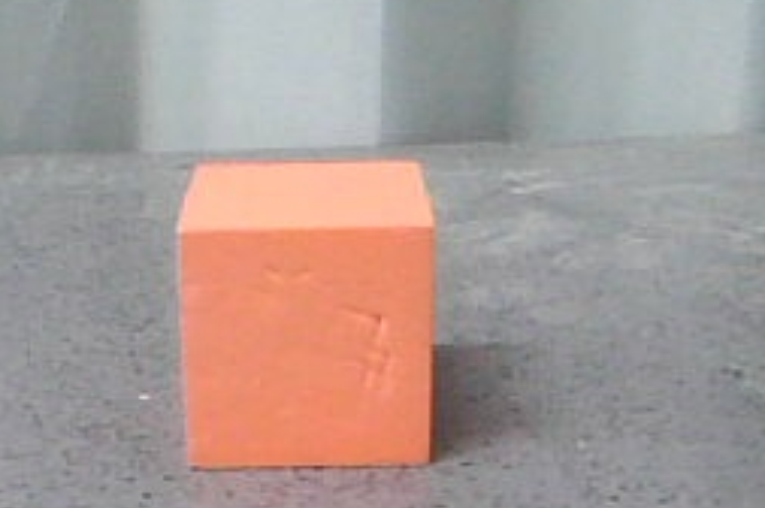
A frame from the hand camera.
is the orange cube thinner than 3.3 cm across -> no
